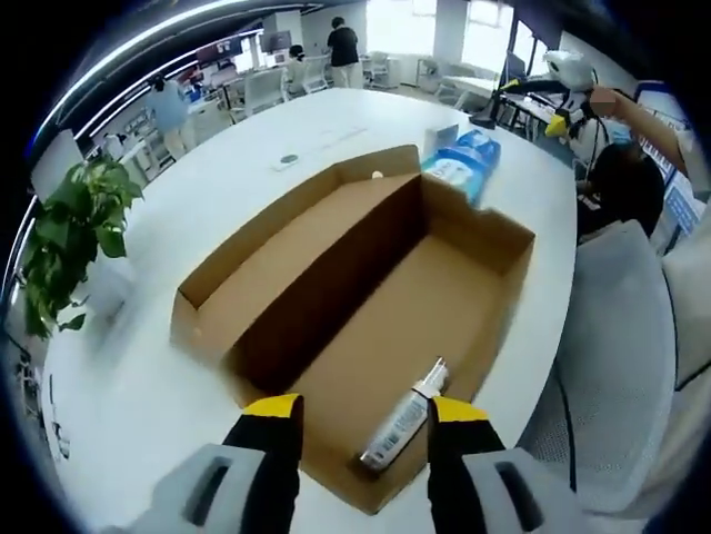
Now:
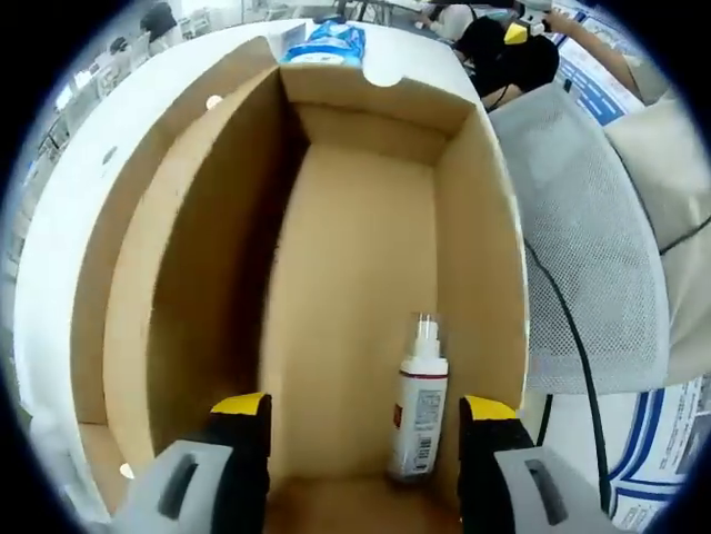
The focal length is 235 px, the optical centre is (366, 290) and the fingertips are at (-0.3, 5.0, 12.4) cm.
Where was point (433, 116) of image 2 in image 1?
[505, 240]
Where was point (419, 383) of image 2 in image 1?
[415, 396]
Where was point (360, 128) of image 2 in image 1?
[461, 233]
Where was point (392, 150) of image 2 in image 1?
[478, 256]
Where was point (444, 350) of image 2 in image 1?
[445, 390]
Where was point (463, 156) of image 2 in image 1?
[515, 274]
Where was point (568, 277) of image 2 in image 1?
[583, 410]
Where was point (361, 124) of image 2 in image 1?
[462, 231]
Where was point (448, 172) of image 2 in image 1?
[505, 284]
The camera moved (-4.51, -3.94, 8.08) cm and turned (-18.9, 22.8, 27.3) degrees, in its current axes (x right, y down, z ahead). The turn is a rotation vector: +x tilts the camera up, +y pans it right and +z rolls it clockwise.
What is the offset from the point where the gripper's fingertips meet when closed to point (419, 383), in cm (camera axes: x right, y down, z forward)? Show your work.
Same point in image 1: (415, 396)
Lens distortion: small
Without the rotation = (415, 396) rotated by (18.9, -22.8, -27.3) degrees = (344, 303)
Parallax in y = 303 - 383 = -80 px
Pixels from centre = 303 - 290 = 13 px
Depth = (focal length × move down - pixels from centre × move ahead) / parallax = (235 × (-3.94) - 13 × 8.08) / (-80) = (-925.9 - 105.04) / (-80) = -1030.94 / (-80) = 12.9 cm
Right of the camera ≈ 3.1 cm
Down from the camera ≈ 5.5 cm
Offset = (right, down, depth) - fingertips = (3.1, 5.5, 12.9) - (-0.3, 5.0, 12.4) = (3.4, 0.5, 0.5) cm
Would the fingertips close on that exact spot? maybe
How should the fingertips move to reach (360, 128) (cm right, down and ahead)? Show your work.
Same point in image 1: (461, 233)
Lens distortion: too large to triangulate
Estimated depth ≈ 16.4 cm
Right of the camera ≈ -0.5 cm
Down from the camera ≈ -13.6 cm
Offset = (right, down, depth) - fingertips = (-0.5, -13.6, 16.4) - (-0.3, 5.0, 12.4) = (-0.2, -18.6, 4.0) cm
Would the fingertips close on that exact spot? no
